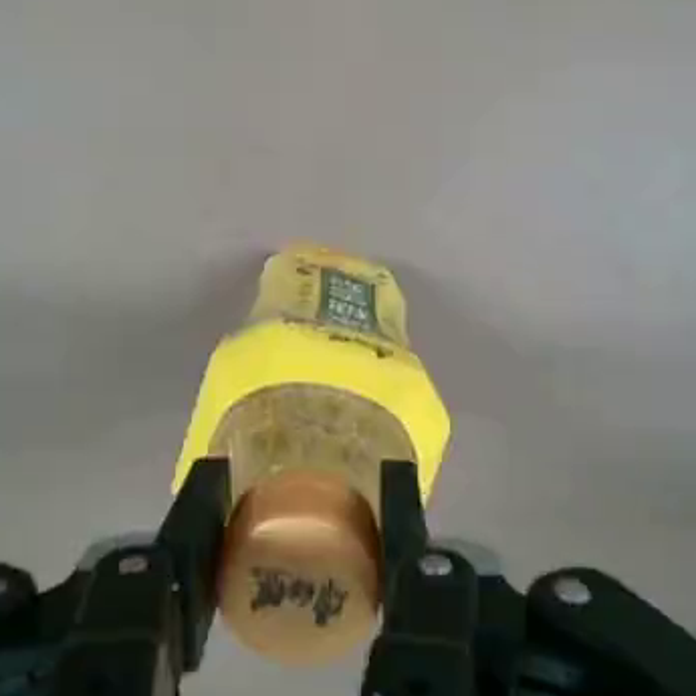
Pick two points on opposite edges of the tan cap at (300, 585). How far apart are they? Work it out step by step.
Actual size ≈ 3.2 cm
Edges: (300, 471), (300, 662)
Apparent size = 662 − 471 = 191 px
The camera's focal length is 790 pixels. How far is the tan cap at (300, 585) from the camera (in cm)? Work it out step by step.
Distance from the camera = focal length × actual size ÷ apparent size = 790 × 3.2 ÷ 191 = 13.2 cm
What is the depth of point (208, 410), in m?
0.182
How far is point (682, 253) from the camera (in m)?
0.387
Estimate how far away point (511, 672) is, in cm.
9.9
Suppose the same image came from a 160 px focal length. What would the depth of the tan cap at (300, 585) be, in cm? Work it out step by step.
Distance from the camera = focal length × actual size ÷ apparent size = 160 × 3.2 ÷ 191 = 2.7 cm
